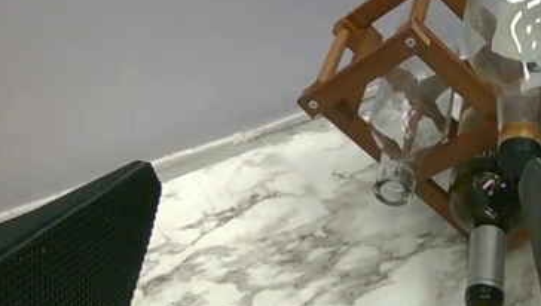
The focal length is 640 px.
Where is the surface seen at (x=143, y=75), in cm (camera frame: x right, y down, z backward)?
(-12.4, -7.9, -66.2)

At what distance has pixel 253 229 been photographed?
63.9 cm

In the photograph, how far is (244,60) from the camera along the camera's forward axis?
703mm

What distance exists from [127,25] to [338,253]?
290 millimetres

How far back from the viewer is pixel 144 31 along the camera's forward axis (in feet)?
2.074

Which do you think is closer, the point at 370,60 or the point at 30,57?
the point at 370,60

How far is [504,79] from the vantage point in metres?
0.435

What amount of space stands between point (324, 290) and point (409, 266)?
80 mm

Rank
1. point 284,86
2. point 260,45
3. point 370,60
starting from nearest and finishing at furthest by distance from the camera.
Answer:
point 370,60 → point 260,45 → point 284,86

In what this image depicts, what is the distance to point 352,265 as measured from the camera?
0.593 meters

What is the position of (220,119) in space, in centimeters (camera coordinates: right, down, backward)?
(-5.4, -3.9, -74.2)

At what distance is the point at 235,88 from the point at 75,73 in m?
0.169

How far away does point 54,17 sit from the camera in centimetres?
58.8

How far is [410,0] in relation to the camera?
592 mm

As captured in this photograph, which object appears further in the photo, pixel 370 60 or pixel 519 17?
pixel 370 60

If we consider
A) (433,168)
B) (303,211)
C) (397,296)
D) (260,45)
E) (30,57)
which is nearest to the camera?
(433,168)

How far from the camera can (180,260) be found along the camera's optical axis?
62.0cm

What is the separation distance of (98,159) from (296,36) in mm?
245

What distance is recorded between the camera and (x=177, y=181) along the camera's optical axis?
0.698 meters

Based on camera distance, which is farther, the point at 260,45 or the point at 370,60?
the point at 260,45

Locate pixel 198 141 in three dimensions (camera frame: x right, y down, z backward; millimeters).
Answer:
(-78, -14, -747)

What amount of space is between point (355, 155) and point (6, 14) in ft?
1.186

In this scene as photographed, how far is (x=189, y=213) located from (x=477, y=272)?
304 mm
